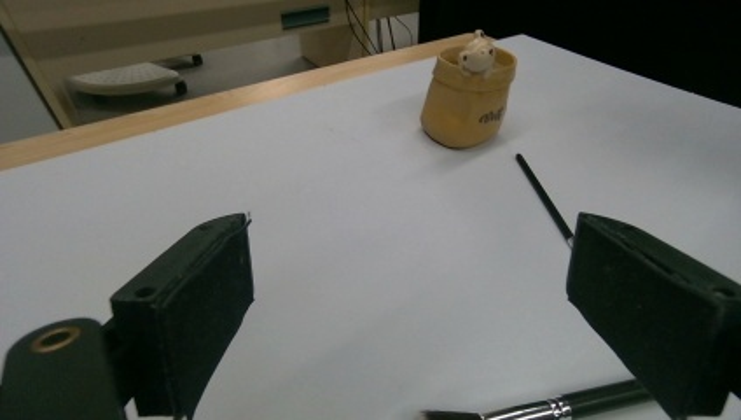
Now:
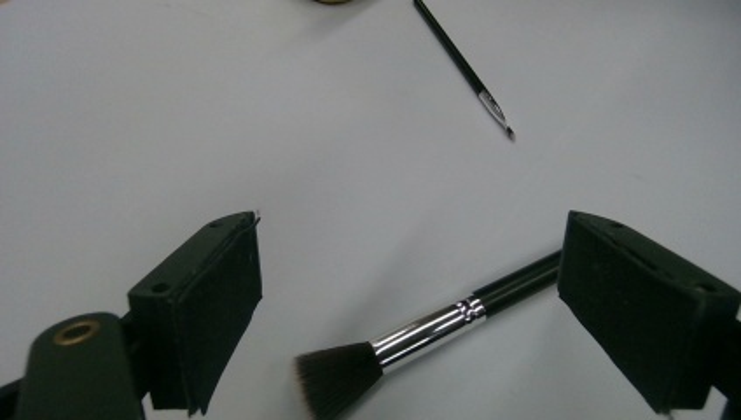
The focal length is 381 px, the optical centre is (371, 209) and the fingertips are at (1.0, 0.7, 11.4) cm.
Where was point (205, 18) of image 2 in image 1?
[355, 143]
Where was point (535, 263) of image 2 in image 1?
[613, 384]
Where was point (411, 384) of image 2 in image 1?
out of view
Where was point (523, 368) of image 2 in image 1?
out of view
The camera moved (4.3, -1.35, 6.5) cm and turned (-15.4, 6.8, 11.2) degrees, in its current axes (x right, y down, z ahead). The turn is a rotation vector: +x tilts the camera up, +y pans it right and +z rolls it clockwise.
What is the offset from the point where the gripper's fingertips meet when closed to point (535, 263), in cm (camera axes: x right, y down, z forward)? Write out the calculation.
In image 1: (613, 384)
Lens distortion: small
Without the rotation = (613, 384) rotated by (15.4, -6.8, -11.2) degrees = (557, 226)
Parallax in y = 226 - 263 = -37 px
Pixels from centre = 226 - 209 = 17 px
Depth = (focal length * move down - pixels from centre * move ahead) / parallax = (381 * (-1.35) - 17 * 6.5) / (-37) = (-514.35 - 110.5) / (-37) = -624.85 / (-37) = 16.9 cm
Right of the camera = (x - centre x) * depth / focal length = (535 - 371) * 16.9 / 381 = 7.3 cm
Down from the camera = (y - centre y) * depth / focal length = (263 - 209) * 16.9 / 381 = 2.4 cm
Offset = (right, down, depth) - fingertips = (7.3, 2.4, 16.9) - (1.0, 0.7, 11.4) = (6.3, 1.7, 5.5) cm
Would the fingertips close on that exact spot? no
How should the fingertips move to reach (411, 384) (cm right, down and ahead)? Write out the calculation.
In image 1: out of view, so can't triangulate
Depth by eye ≈ 14.3 cm
Right of the camera = (x - centre x) * depth / focal length = (411 - 371) * 14.3 / 381 = 1.5 cm
Down from the camera = (y - centre y) * depth / focal length = (384 - 209) * 14.3 / 381 = 6.6 cm
Offset = (right, down, depth) - fingertips = (1.5, 6.6, 14.3) - (1.0, 0.7, 11.4) = (0.5, 5.9, 2.9) cm
Would the fingertips close on that exact spot? no
